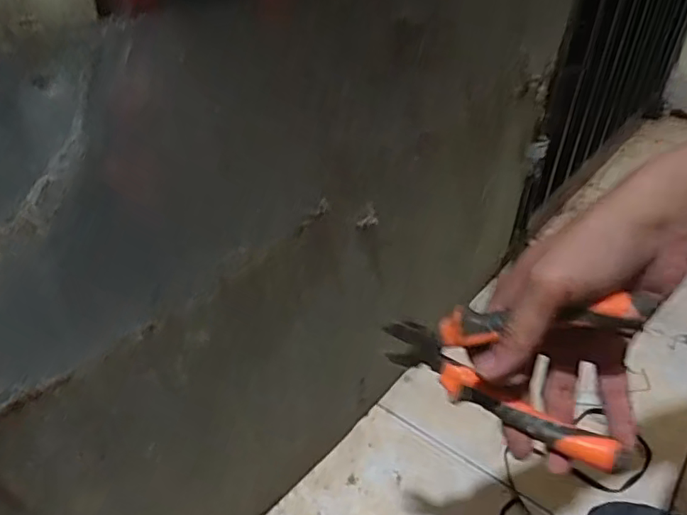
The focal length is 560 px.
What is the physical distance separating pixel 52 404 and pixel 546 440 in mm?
286

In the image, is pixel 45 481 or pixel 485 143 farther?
pixel 485 143

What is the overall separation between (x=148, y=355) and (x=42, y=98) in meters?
0.18

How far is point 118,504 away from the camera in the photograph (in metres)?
0.41

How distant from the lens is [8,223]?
26.0cm

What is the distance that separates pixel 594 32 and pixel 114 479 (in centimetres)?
103.3

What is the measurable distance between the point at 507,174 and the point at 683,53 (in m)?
1.01

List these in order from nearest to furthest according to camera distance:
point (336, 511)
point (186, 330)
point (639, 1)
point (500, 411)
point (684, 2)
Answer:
1. point (500, 411)
2. point (186, 330)
3. point (336, 511)
4. point (639, 1)
5. point (684, 2)

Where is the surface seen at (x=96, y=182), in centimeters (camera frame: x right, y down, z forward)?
(-12.7, -3.8, 28.9)

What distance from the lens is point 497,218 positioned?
0.90m

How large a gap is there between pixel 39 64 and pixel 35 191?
5.8 centimetres

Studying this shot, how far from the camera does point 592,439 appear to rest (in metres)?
0.32

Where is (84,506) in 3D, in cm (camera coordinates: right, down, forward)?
(-17.5, 16.8, 38.1)

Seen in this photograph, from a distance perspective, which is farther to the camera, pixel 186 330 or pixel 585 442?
pixel 186 330

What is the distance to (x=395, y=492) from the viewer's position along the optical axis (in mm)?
653

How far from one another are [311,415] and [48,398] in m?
0.38

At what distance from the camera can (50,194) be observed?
269mm

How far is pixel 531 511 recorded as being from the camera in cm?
63.2

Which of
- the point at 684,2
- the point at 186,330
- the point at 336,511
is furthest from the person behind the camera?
the point at 684,2

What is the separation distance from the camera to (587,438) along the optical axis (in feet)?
1.06

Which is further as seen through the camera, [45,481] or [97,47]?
[45,481]

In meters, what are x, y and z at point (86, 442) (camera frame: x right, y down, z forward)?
(-0.162, 0.117, 0.355)

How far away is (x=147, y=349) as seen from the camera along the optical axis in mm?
365
